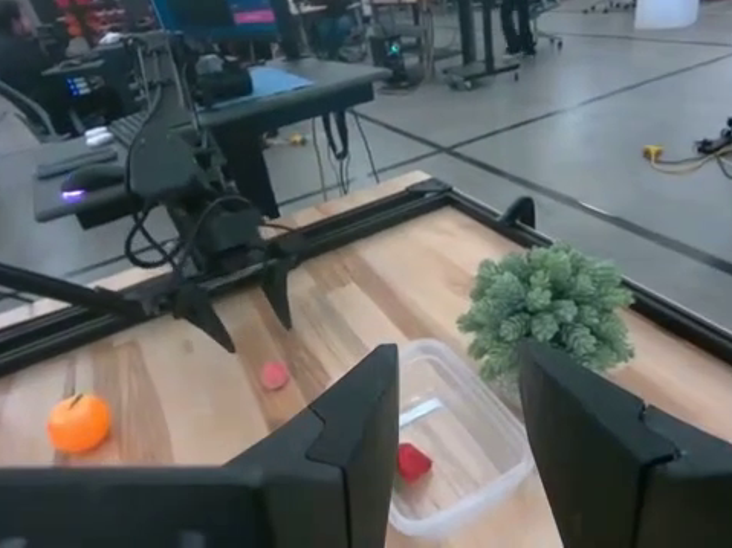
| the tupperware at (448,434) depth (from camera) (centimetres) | 44.4 |
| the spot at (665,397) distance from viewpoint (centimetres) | 42.9 |
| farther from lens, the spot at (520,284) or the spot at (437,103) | spot at (437,103) |
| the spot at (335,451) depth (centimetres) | 6.2 |
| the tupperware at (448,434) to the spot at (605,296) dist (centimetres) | 18.3 |
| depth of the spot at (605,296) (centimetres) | 38.8 |
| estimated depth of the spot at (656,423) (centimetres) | 6.5 |
